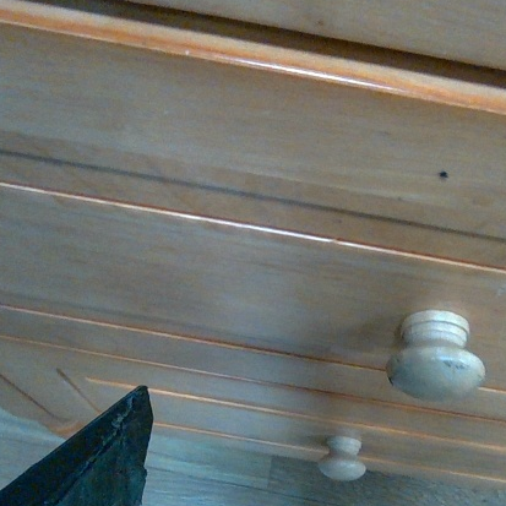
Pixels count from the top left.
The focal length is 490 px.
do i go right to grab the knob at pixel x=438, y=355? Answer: yep
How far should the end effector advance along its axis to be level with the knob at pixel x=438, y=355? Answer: about 0.015 m
